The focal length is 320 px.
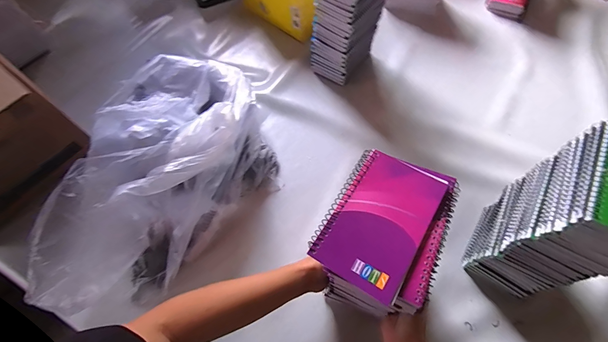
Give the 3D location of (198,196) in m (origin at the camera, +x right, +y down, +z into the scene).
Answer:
(-0.169, 0.041, 0.507)

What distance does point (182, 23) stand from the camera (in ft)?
2.678

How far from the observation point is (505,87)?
27.88 inches

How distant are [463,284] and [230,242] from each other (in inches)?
16.03

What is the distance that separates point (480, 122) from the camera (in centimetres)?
67.0

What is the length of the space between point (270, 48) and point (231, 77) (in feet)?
0.777

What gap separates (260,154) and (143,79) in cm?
26.9

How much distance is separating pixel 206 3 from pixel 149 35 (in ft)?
0.576

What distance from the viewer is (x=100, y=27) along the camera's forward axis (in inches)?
32.55

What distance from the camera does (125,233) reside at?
1.567 feet

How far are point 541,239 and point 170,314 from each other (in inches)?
17.53

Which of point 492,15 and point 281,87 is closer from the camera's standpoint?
point 281,87

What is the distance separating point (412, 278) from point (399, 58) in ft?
2.045

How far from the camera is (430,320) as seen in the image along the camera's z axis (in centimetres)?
51.9

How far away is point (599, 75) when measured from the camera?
703mm

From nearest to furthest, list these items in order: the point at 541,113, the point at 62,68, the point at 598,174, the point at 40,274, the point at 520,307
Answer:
1. the point at 598,174
2. the point at 40,274
3. the point at 520,307
4. the point at 541,113
5. the point at 62,68

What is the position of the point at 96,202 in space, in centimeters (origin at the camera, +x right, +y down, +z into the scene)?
(-31.3, 4.7, 47.6)

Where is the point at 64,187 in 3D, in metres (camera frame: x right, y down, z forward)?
(-0.347, 0.024, 0.456)

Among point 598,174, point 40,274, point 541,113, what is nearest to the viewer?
point 598,174

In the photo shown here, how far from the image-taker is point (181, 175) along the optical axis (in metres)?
0.478

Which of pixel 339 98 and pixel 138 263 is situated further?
pixel 339 98

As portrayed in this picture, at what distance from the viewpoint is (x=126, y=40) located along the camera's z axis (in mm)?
813

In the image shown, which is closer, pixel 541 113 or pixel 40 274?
pixel 40 274
